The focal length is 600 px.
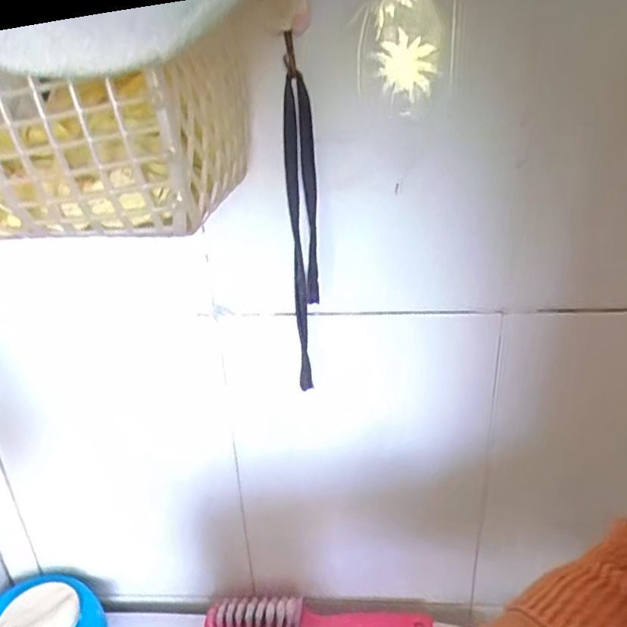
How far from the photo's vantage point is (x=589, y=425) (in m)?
0.46

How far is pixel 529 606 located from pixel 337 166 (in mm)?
274

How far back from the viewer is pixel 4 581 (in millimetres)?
550

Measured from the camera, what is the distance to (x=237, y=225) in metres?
0.39

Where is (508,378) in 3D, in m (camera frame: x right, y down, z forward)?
(0.147, 0.049, 0.450)

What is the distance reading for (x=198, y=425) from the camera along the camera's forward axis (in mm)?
467

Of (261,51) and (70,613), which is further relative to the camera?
(70,613)

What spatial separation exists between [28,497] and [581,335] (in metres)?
0.47

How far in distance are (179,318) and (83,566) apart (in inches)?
11.19

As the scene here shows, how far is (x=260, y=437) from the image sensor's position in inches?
18.27

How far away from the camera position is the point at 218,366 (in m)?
0.44

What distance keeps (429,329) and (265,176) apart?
0.15 meters

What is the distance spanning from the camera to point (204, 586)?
1.817 ft

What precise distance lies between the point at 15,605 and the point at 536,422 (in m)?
0.46

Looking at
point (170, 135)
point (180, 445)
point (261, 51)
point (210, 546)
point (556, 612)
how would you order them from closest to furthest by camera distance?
point (170, 135) < point (556, 612) < point (261, 51) < point (180, 445) < point (210, 546)

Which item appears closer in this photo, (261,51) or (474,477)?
(261,51)

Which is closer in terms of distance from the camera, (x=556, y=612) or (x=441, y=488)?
(x=556, y=612)

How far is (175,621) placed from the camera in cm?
54.8

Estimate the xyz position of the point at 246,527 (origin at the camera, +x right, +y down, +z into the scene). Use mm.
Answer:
(-58, 185, 516)

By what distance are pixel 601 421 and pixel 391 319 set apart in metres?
0.19

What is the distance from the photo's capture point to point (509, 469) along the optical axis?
0.49 metres

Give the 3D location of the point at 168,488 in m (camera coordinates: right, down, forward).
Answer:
(-0.122, 0.147, 0.504)

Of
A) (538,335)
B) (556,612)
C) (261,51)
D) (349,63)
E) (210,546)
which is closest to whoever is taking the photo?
(556,612)
